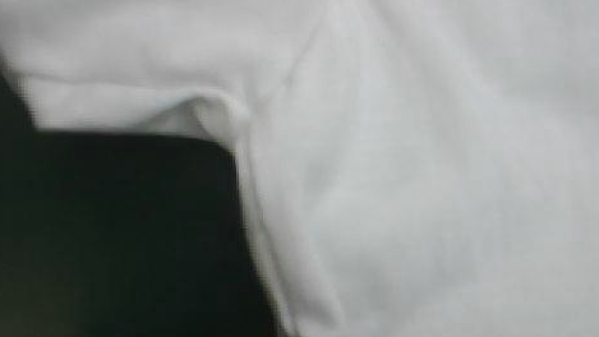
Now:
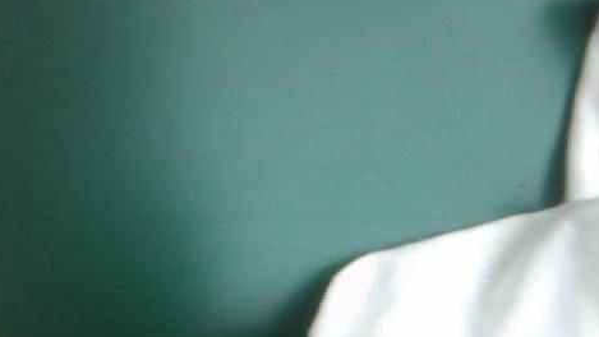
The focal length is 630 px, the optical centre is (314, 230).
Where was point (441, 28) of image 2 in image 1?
out of view
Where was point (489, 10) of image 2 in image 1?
out of view
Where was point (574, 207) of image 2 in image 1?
out of view
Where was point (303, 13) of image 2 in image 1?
out of view
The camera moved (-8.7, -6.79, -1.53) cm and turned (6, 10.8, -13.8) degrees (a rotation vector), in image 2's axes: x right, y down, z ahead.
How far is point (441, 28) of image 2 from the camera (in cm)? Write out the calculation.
Same point in image 1: out of view, so can't triangulate
Estimated depth: about 15.7 cm
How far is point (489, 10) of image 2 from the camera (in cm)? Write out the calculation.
Same point in image 1: out of view, so can't triangulate
Estimated depth: about 16.1 cm
